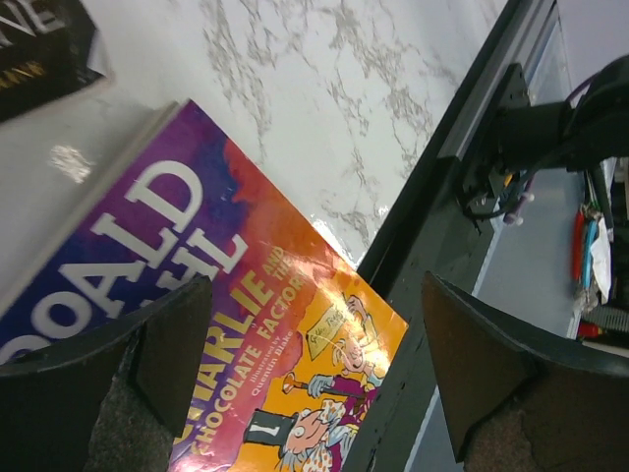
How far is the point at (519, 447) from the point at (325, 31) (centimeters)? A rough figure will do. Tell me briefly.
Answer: About 22cm.
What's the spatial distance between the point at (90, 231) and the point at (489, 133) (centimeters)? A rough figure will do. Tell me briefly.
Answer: 35cm
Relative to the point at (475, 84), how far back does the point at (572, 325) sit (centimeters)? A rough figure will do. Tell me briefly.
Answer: Something like 33cm.
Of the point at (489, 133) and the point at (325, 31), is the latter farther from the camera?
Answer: No.
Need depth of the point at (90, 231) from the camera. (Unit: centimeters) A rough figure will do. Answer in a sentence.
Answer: The depth is 12cm.
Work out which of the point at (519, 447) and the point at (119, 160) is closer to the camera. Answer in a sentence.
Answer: The point at (519, 447) is closest.
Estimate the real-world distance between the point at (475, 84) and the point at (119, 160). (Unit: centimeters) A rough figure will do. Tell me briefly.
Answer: Approximately 35cm.
